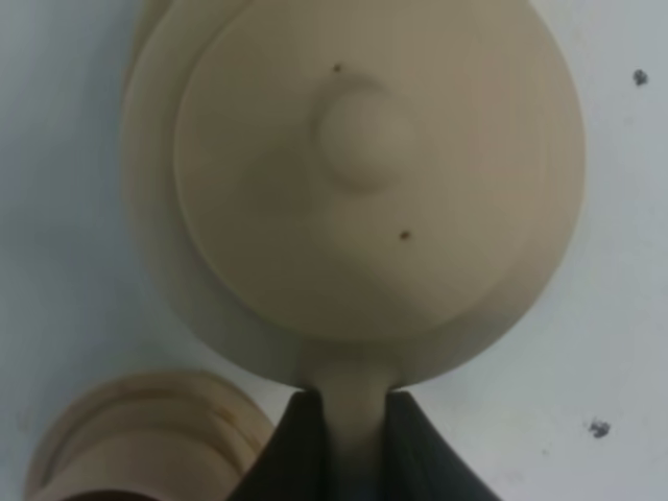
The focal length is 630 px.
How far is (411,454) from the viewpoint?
0.094 m

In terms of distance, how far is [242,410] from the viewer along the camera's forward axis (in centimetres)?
17.6

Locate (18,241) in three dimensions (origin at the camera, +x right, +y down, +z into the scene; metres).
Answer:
(-0.089, -0.004, 0.177)

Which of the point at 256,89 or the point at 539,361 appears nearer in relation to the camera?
the point at 256,89

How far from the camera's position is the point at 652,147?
0.176m

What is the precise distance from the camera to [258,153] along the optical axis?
0.412 feet

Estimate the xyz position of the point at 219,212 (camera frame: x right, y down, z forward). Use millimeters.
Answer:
(-24, -8, 126)

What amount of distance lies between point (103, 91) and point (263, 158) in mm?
76

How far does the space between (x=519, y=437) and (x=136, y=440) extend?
0.103m

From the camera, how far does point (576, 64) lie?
0.575ft

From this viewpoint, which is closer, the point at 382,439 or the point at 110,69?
the point at 382,439

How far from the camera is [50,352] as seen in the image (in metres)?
0.178

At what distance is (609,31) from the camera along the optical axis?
175 mm

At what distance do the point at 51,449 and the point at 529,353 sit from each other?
0.438 ft

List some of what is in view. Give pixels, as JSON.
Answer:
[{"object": "lidded teapot", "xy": [364, 177]}]

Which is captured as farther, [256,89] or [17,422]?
[17,422]

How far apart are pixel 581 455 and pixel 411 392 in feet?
0.166

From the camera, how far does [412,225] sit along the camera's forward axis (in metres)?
0.126
